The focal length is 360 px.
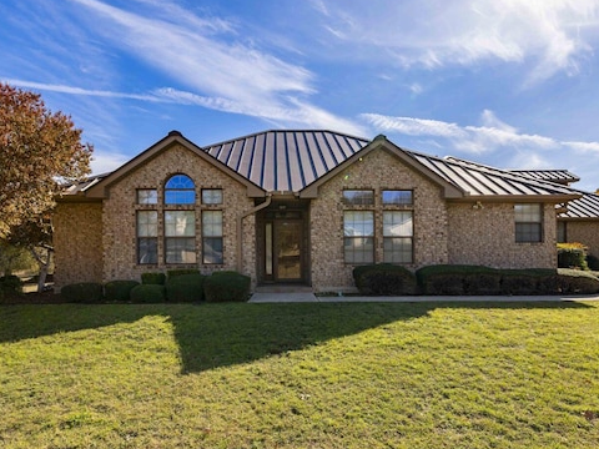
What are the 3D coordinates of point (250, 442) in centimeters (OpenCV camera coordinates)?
(-57, 255, 430)

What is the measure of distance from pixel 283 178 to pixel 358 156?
3.26 meters

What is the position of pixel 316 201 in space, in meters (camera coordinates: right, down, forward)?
(0.64, -0.86, 13.47)

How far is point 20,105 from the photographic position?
11.2 meters

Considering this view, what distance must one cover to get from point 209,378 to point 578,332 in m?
7.70

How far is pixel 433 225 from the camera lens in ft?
44.5

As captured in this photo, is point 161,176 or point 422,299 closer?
point 422,299

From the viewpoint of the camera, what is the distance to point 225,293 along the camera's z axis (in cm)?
1120

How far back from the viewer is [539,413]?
4741 mm

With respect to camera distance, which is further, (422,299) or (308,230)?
(308,230)

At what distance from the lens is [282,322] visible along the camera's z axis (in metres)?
8.59

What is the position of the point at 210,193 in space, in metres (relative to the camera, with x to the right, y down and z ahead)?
(-3.26, -1.13, 13.53)

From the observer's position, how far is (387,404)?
5024 mm

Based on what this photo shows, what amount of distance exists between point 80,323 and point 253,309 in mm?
4125

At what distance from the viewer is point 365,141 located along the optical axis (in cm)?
1965

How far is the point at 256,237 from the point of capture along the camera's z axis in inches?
571

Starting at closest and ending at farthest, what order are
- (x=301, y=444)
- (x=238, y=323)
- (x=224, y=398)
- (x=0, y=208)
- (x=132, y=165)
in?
(x=301, y=444) < (x=224, y=398) < (x=238, y=323) < (x=0, y=208) < (x=132, y=165)

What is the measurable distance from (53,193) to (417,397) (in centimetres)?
1248

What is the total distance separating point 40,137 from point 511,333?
13.0 metres

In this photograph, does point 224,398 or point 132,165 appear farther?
point 132,165

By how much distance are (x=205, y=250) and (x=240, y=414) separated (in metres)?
9.16

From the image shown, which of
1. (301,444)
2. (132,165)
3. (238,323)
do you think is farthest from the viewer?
(132,165)

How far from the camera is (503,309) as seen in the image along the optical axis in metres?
9.68
